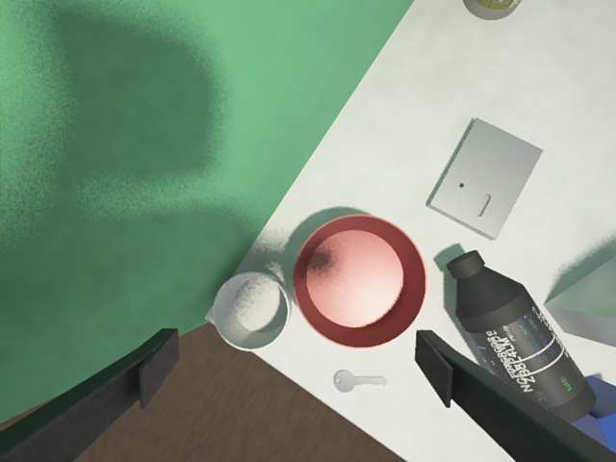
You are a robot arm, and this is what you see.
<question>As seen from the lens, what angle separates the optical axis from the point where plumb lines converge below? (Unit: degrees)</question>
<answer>7</answer>
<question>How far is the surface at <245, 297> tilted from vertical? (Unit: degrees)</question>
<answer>90</answer>
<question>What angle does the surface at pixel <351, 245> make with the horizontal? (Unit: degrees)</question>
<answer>0</answer>
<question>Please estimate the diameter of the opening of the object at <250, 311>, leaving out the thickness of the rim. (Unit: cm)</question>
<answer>6.4</answer>
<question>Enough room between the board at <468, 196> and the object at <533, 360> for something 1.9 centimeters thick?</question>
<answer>Yes</answer>
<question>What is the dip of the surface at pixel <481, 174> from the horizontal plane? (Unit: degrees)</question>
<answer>0</answer>
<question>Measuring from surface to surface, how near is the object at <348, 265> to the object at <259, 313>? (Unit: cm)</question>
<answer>0.7</answer>
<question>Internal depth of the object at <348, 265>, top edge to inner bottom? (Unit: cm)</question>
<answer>5.1</answer>
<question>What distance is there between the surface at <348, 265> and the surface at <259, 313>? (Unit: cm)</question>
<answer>10.2</answer>
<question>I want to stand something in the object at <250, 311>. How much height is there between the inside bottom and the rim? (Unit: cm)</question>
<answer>4.7</answer>
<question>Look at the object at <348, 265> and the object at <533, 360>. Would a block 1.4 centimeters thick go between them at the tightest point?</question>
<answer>Yes</answer>
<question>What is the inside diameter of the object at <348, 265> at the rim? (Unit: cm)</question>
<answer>10.9</answer>
